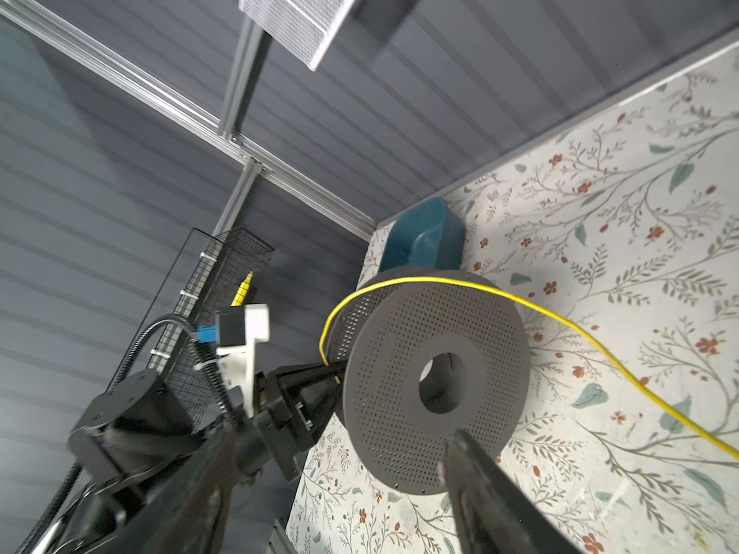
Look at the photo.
Operator: i need the depth for the spot at x=245, y=218
Robot: 75.5 cm
Operator: i need the depth for the spot at x=144, y=280
Robot: 61.6 cm
Operator: i need the depth for the spot at x=566, y=476
Robot: 31.8 cm
Operator: i need the depth for the spot at x=681, y=327
Robot: 29.9 cm
Operator: i need the depth for the spot at x=34, y=453
Robot: 49.2 cm
Operator: i need the depth for the spot at x=486, y=301
Robot: 29.5 cm
Operator: How far is the spot at x=571, y=517 from where the picture was taken?
Robot: 30.4 cm
Operator: If I drew a straight line from the spot at x=566, y=476 to the spot at x=245, y=218, how long would it be?
Robot: 73.6 cm
